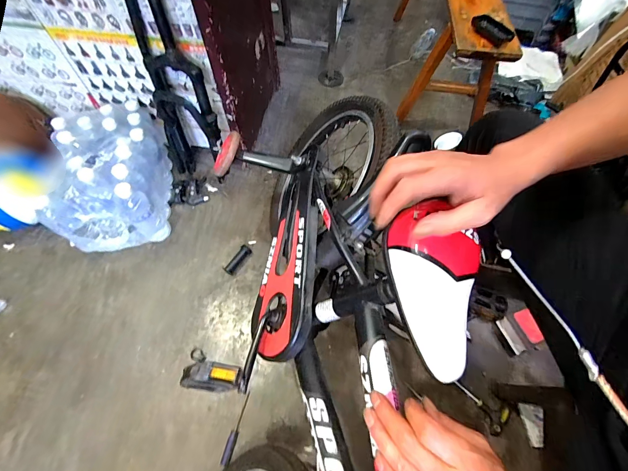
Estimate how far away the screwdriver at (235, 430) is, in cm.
66.0
